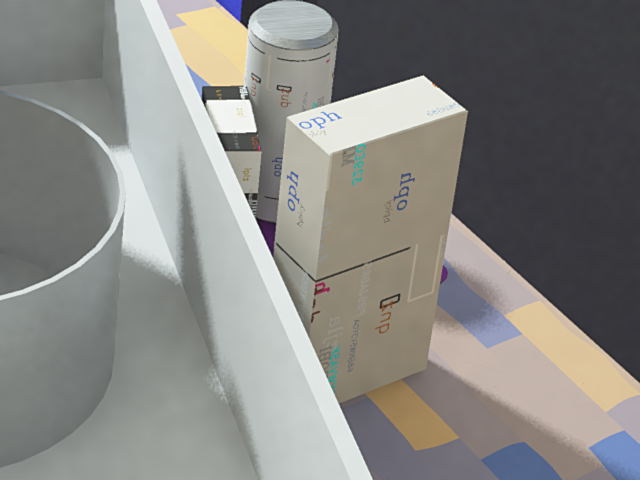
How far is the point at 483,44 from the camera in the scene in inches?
64.49

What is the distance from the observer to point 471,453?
3.539ft

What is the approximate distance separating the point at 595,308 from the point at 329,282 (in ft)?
2.014

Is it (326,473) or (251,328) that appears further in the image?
(251,328)

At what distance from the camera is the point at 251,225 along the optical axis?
3.364 ft

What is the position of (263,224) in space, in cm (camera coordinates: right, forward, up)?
(-3.5, 122.7, 1.0)

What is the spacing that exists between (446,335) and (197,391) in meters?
0.158

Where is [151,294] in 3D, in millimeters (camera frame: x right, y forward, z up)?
(-99, 1159, -32)

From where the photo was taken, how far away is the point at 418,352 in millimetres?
1116

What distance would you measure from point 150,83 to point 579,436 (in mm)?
334

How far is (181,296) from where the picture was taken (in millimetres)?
1160

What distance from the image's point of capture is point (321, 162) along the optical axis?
988 millimetres

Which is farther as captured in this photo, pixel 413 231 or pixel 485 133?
pixel 485 133

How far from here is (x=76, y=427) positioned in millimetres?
1060

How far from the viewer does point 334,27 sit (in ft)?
3.826

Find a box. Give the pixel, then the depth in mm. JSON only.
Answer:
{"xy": [369, 228], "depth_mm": 1029}

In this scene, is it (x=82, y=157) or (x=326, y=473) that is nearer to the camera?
(x=326, y=473)

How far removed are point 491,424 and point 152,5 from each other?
0.328 metres
